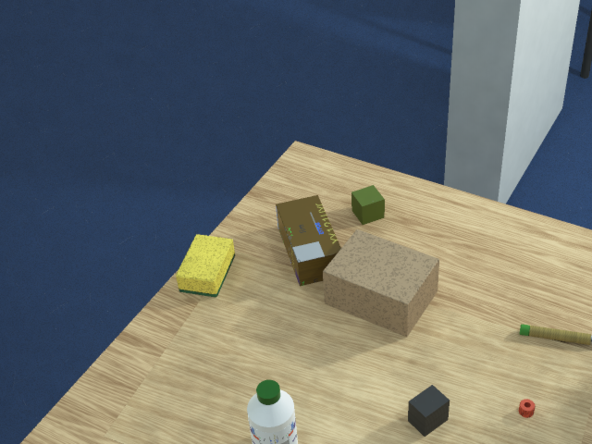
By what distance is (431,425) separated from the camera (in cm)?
123.0

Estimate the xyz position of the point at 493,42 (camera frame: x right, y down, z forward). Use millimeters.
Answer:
(457, -417, 2104)

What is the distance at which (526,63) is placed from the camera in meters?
2.224

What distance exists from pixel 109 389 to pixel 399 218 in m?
0.561

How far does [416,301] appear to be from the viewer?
1.349 meters

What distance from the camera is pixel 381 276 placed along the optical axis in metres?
1.362

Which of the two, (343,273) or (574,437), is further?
(343,273)

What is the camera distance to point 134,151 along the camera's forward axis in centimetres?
277.6

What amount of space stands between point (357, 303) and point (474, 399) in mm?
227

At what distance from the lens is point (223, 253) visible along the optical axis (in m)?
1.470

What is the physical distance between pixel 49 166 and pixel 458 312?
1697mm

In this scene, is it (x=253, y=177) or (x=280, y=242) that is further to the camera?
(x=253, y=177)

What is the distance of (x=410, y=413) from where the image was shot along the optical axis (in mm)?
1238

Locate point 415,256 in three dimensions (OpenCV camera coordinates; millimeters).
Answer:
(183, 53, 1388)

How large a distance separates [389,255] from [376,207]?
169 mm

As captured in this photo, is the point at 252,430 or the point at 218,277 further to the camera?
the point at 218,277

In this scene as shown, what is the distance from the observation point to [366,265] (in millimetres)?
1382
